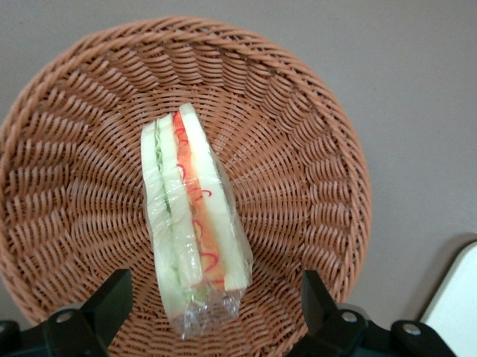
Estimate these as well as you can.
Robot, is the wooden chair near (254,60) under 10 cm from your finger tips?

No wooden chair in view, so I can't say.

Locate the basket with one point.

(313,149)

